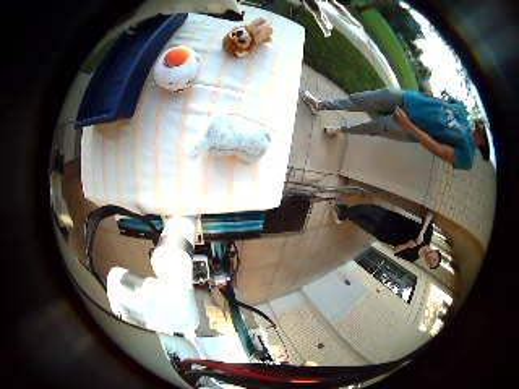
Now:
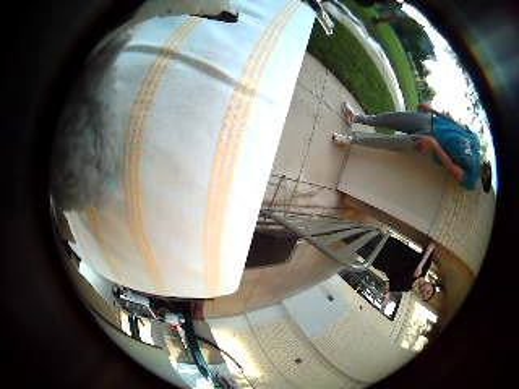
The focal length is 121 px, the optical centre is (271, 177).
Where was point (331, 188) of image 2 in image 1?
[335, 174]
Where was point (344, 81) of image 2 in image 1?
[334, 79]
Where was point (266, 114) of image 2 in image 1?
[287, 138]
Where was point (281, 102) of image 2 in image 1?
[290, 134]
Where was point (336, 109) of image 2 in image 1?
hidden
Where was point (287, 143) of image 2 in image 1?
[293, 140]
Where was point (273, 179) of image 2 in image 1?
[285, 169]
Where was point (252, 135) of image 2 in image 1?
[284, 144]
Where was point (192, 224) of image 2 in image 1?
[271, 167]
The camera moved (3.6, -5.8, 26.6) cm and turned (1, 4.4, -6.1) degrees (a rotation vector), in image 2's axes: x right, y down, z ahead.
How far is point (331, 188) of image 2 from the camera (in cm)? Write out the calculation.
In image 1: (335, 174)
Lens distortion: small
Corrected for the turn = (335, 174) rotated by (-1, -4.4, 6.1) degrees = (323, 182)
Disparity in x = 323 - 331 = -8 px, too small to triangulate
Estimated depth ≈ 135.1 cm
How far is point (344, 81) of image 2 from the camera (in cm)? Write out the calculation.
In image 1: (334, 79)
Lens distortion: too large to triangulate
Estimated depth ≈ 103.4 cm
